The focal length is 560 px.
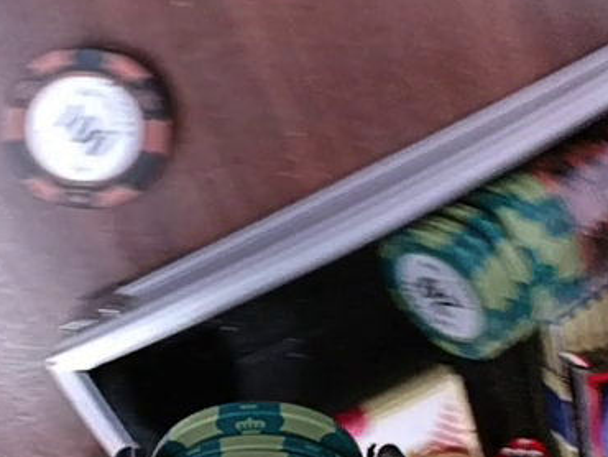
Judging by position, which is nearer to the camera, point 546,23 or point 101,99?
point 101,99

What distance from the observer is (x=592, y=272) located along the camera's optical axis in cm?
12.3

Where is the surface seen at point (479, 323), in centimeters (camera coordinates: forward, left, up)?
(12.4, -4.0, -2.2)

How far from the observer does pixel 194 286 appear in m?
0.121

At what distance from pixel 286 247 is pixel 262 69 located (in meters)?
0.047

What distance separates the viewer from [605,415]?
5.86 inches

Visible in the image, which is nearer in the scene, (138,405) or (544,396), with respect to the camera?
(138,405)

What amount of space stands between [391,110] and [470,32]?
3.2 cm

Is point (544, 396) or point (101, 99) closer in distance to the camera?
point (101, 99)

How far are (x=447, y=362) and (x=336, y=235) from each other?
2.31 inches

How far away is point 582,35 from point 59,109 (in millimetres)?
152

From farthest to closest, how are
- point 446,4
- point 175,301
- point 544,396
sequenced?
point 544,396
point 446,4
point 175,301

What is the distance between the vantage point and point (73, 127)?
12.5 cm

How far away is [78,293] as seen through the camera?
144mm

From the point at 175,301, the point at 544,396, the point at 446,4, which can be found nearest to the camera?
the point at 175,301

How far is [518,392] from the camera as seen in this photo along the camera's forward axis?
0.581 ft

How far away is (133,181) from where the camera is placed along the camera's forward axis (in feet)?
0.434

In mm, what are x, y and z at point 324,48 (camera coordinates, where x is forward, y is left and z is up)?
(137, -6, 46)

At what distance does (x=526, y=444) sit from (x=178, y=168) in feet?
0.500

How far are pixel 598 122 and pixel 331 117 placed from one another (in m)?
0.073

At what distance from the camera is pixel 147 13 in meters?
0.126

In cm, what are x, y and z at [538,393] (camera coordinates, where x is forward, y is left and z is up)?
(17.2, -7.9, -5.6)

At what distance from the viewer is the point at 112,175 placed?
0.428 ft
